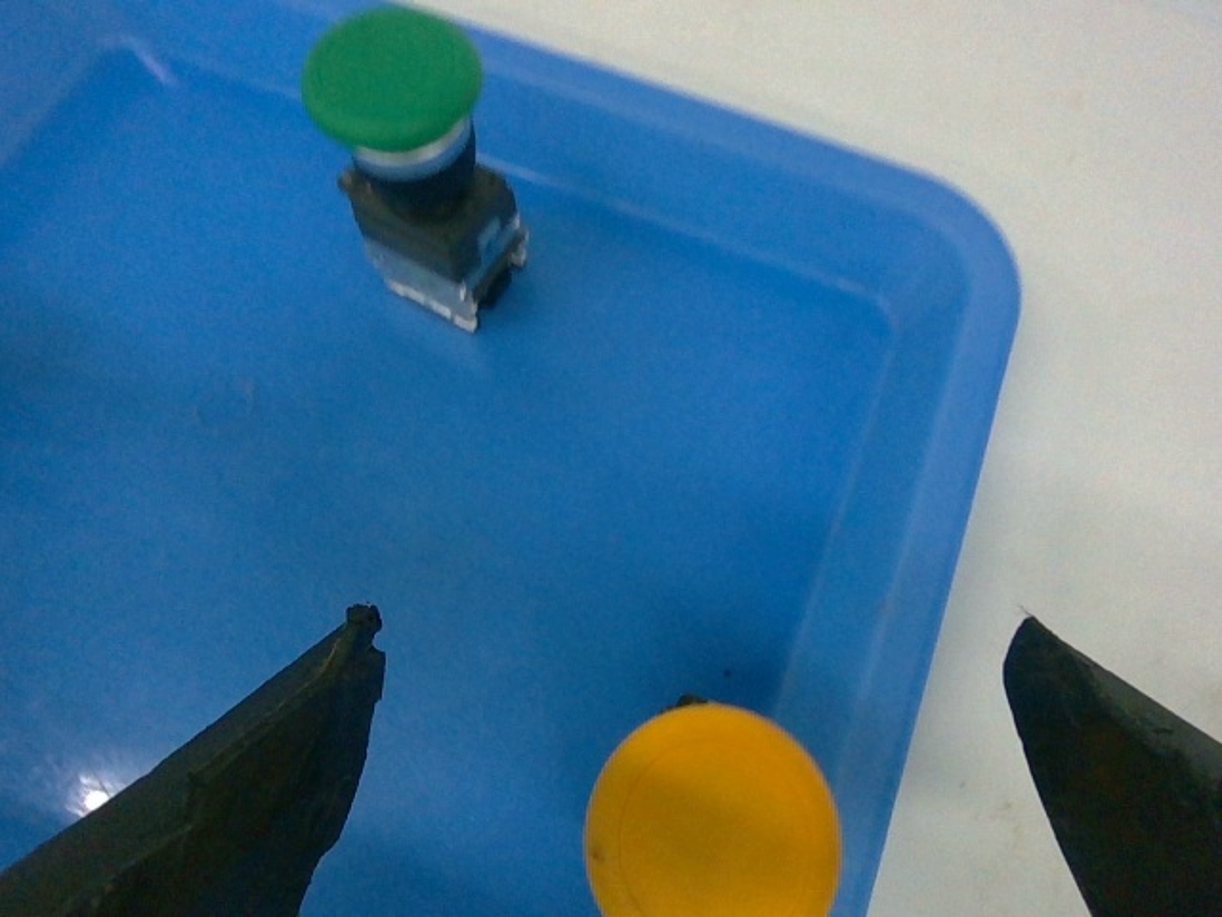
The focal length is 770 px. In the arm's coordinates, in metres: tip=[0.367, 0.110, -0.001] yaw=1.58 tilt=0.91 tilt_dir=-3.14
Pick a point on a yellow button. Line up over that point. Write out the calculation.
Yellow button: at (709, 814)
Going straight down, the gripper lands at: (683, 679)
Gap right in the image ≈ 0.004 m
Gap up in the image ≈ -0.019 m
Image right, in the arm's axes = (cos(yaw), sin(yaw)) = (cos(1.58), sin(1.58)) = (-0.009, 1.000)
Image up, in the arm's axes = (-sin(yaw), cos(yaw)) = (-1.000, -0.009)
Move = gap right * image right + gap up * image up = 0.004 * (-0.009, 1.000) + (-0.019) * (-1.000, -0.009) = (0.019, 0.004) m
New position = tip + move = (0.367, 0.110) + (0.019, 0.004) = (0.386, 0.114) m
Distance to move = sqrt(0.019^2 + 0.004^2) = 0.019 m
Lined up already (within 0.02 m)? 0.019 < 0.02, so yes
